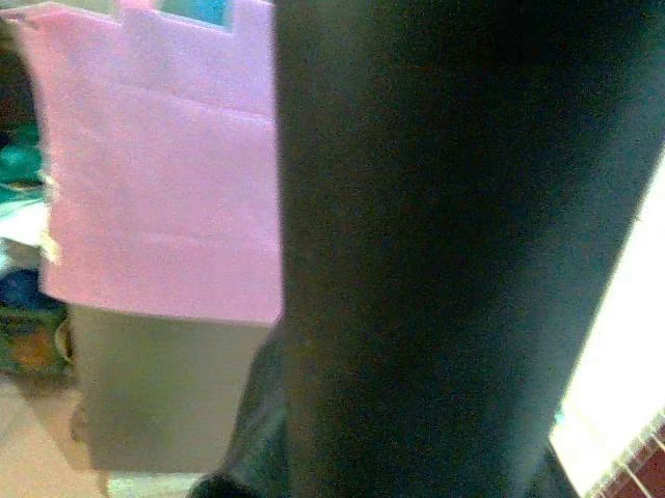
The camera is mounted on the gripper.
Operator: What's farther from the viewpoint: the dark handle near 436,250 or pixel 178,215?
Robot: Pixel 178,215
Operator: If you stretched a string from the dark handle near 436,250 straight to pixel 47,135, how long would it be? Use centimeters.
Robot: About 51.4 centimeters
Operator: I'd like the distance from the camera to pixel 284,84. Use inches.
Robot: About 2.0 inches
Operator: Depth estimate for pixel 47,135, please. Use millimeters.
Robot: About 442 millimeters
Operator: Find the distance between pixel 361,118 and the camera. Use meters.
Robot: About 0.049 meters
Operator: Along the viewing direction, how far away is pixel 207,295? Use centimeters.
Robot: About 53.3 centimeters
